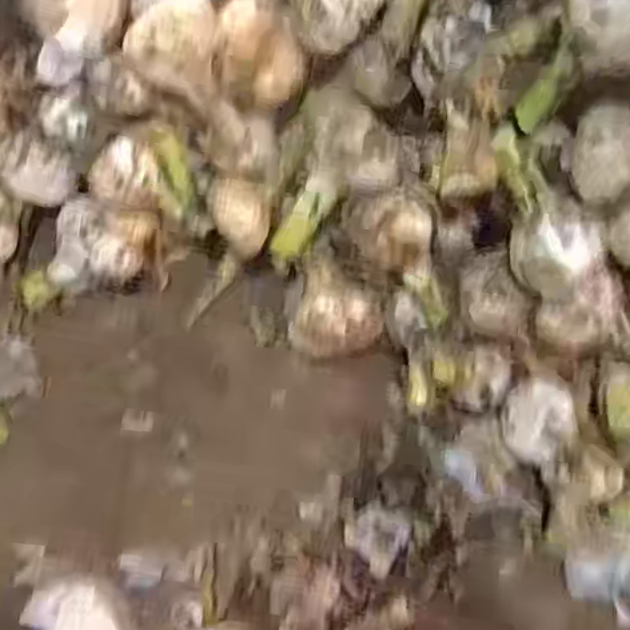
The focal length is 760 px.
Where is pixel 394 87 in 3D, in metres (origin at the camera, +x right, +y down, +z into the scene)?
(0.046, -0.131, 0.456)

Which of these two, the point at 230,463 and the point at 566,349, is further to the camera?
the point at 230,463

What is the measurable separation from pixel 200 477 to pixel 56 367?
0.135m

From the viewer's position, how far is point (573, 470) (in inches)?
19.39

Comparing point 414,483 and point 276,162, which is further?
point 414,483

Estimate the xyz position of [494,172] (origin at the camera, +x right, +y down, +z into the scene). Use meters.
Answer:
(0.099, -0.077, 0.428)

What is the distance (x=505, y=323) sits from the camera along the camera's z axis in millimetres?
465

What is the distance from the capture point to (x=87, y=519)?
0.558 m

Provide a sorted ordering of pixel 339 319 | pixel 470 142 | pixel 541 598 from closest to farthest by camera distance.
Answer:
pixel 470 142, pixel 339 319, pixel 541 598

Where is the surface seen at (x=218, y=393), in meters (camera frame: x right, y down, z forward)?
(-0.072, 0.059, 0.558)

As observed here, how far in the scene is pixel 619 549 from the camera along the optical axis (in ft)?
1.692

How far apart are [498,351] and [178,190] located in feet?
0.777

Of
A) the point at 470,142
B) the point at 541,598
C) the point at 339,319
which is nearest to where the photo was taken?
the point at 470,142

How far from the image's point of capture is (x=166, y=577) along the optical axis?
540 millimetres

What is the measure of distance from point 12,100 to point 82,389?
0.205m

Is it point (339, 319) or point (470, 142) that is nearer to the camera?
point (470, 142)

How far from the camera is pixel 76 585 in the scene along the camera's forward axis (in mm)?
522

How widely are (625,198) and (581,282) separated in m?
0.050

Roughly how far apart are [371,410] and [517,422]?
0.343ft

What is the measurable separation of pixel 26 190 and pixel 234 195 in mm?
141

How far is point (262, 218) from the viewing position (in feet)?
1.632

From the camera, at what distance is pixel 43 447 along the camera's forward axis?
0.563 meters

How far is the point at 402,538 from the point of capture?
0.542 meters
